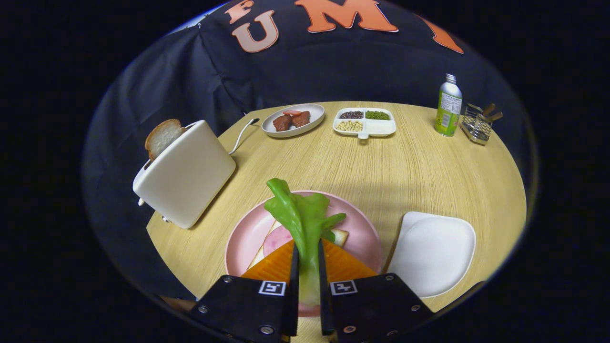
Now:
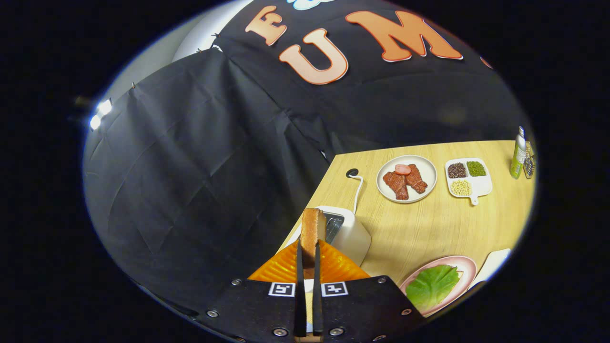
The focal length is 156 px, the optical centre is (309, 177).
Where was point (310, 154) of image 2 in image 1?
[231, 112]
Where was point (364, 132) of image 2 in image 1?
[282, 94]
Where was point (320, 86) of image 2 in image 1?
[253, 54]
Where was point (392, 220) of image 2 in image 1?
[264, 153]
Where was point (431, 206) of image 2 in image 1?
[308, 141]
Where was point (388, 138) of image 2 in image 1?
[303, 100]
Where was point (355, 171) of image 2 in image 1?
[256, 120]
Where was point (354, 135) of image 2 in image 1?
[274, 97]
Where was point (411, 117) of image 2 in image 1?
[325, 78]
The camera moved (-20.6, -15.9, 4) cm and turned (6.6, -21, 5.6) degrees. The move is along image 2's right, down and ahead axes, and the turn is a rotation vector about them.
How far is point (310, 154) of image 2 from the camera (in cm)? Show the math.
Same point in image 1: (231, 112)
Lens distortion: too large to triangulate
Depth by eye ≈ 101.1 cm
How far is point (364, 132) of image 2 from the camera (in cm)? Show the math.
Same point in image 1: (282, 94)
Lens distortion: too large to triangulate
Depth by eye ≈ 77.8 cm
